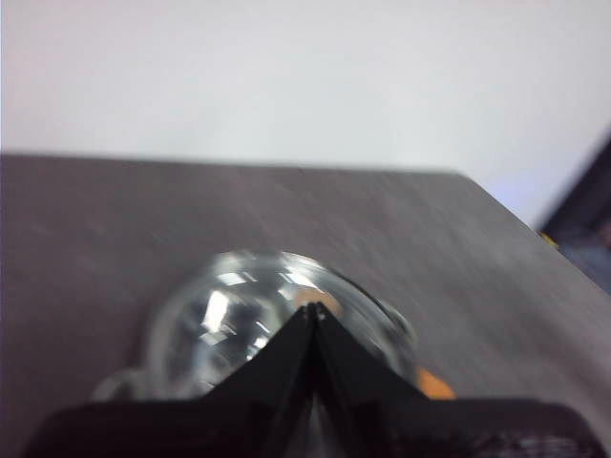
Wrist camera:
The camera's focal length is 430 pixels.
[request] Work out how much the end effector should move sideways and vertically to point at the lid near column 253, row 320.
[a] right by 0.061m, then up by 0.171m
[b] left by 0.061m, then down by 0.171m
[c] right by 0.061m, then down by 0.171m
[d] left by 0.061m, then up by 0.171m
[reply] [b]
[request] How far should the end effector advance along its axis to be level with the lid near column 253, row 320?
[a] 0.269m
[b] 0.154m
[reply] [a]
